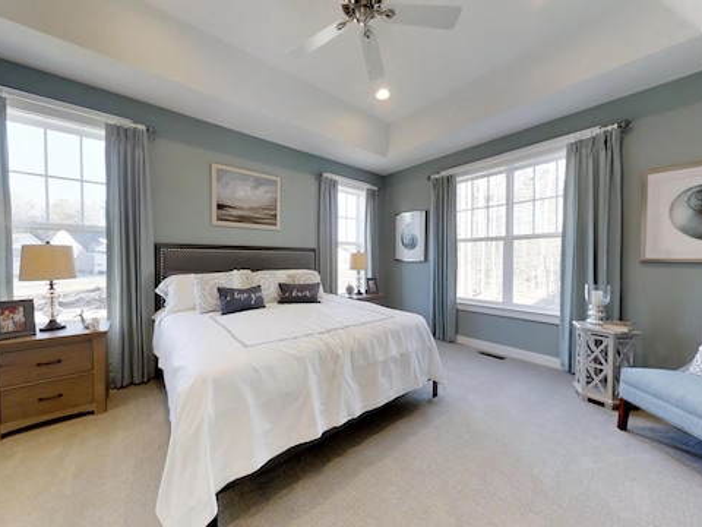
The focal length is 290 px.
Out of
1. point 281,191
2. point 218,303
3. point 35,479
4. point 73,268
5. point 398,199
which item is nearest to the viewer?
point 35,479

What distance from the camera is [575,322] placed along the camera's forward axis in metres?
2.80

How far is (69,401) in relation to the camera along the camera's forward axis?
217 cm

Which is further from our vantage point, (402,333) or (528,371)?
(528,371)

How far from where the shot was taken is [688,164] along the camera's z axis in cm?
260

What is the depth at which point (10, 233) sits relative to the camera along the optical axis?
7.51 ft

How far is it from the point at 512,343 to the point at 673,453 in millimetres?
1885

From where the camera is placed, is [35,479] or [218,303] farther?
[218,303]

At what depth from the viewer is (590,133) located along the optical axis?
308 centimetres

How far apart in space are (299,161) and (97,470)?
3.74 metres

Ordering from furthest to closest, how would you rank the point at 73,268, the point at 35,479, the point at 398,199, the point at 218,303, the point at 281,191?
the point at 398,199 → the point at 281,191 → the point at 218,303 → the point at 73,268 → the point at 35,479

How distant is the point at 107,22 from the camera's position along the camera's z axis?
86.3 inches

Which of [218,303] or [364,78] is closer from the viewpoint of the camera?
[218,303]

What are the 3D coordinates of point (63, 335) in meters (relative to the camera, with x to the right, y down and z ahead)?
(-2.14, 0.54, 2.12)

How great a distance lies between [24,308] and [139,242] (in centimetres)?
97

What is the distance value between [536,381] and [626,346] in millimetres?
834

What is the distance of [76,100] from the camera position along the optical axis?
2.58 meters

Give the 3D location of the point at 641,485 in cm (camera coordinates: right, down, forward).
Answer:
(161, 124, 169)

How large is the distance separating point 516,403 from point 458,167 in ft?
10.0

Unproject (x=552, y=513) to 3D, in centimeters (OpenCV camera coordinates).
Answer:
(100, 125, 150)

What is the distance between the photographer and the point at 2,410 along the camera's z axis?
6.34ft

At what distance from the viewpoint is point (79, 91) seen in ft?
8.51

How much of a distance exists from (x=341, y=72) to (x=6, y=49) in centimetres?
274
